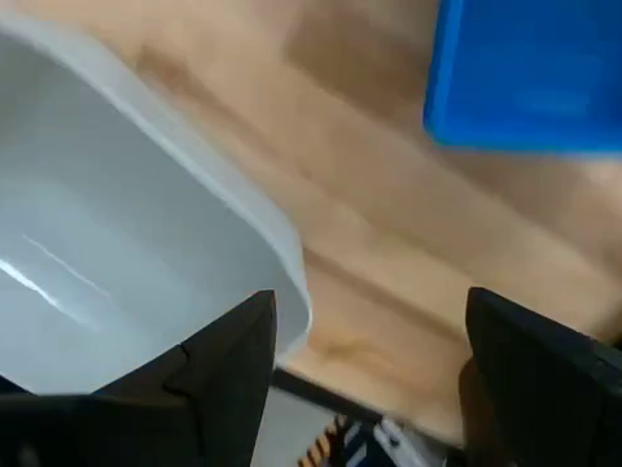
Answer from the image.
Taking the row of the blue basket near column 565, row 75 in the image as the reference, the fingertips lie below it.
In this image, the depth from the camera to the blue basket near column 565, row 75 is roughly 0.23 m.
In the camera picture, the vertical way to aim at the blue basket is up.
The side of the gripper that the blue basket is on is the right.
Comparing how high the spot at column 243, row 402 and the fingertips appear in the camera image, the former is lower.
